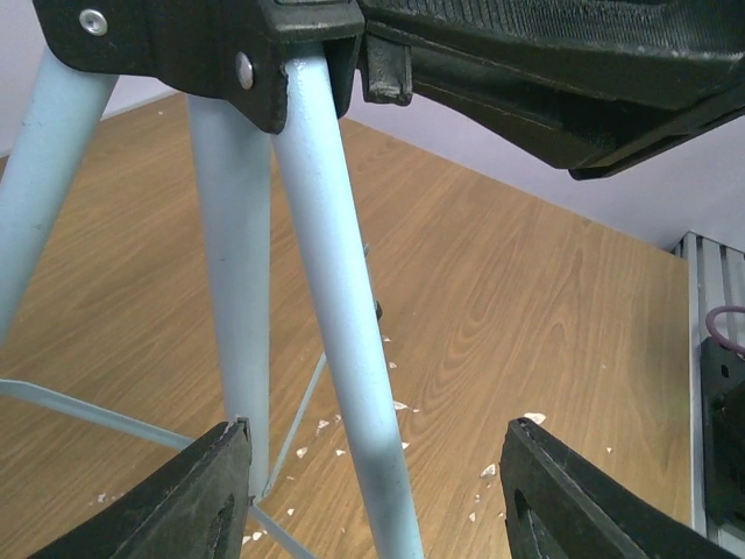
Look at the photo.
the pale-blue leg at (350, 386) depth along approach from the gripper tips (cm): 1
